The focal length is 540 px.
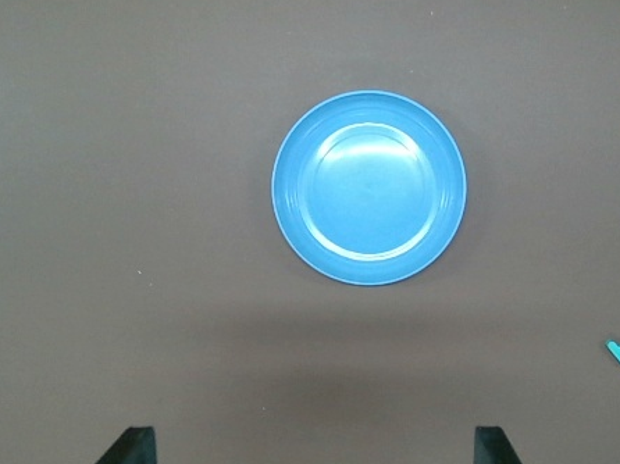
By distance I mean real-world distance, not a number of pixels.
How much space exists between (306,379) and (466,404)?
17.7 cm

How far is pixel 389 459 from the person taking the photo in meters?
0.587

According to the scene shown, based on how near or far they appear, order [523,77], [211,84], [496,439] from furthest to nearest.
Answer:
[211,84], [523,77], [496,439]

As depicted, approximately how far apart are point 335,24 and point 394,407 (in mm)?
415

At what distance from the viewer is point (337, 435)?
592mm

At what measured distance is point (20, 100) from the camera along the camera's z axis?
60.4 centimetres

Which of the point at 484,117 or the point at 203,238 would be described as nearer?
the point at 484,117

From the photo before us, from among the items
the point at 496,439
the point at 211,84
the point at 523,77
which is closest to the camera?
the point at 496,439

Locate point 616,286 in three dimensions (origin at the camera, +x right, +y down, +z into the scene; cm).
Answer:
(32.6, 5.9, 54.8)

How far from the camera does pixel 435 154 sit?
545 mm

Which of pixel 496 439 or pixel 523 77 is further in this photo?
pixel 523 77

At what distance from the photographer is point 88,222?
1.987 feet

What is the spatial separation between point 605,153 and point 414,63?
0.221 m

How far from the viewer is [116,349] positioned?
0.613m

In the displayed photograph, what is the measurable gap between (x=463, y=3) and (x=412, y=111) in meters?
0.127

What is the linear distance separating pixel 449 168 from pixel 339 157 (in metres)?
0.113

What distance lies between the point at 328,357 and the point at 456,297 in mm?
153

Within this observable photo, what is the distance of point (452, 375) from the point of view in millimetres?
573

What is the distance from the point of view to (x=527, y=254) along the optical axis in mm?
556

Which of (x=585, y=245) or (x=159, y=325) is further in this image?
(x=159, y=325)

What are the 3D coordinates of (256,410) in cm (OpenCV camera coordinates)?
(-5.8, 19.8, 60.0)

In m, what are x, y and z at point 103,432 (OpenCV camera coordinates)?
(-0.232, 0.227, 0.622)

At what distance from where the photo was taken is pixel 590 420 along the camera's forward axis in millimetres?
560
